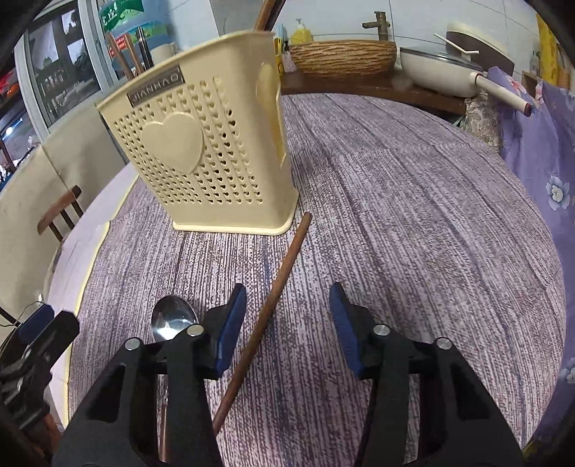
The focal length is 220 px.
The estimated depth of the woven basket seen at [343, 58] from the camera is 0.478 m.
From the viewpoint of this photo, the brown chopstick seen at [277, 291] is 0.151 m away.
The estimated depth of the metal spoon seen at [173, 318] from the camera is 0.126 m.
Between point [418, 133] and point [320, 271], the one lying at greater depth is point [418, 133].
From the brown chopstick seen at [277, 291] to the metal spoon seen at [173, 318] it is 0.076 m.
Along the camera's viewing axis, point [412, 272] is 0.143 m out.
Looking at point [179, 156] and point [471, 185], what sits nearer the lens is point [179, 156].
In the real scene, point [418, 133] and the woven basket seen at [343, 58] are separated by 0.403 m, point to point.
